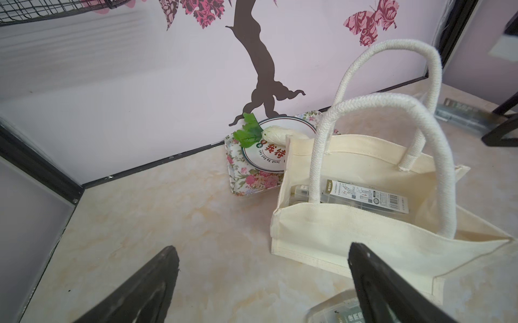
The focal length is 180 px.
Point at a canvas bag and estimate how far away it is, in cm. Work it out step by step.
Pixel: (446, 243)
Edge pixels: (270, 231), (451, 155)
Span in the image = √((451 - 270)² + (231 - 155)²) = 196 px
Physical span ≈ 19.5 cm
Depth = focal length · physical span / span in the image = 180 · 19.5 / 196 = 17.9 cm
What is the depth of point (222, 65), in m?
0.45
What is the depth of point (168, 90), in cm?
44.3
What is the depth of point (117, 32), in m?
0.36
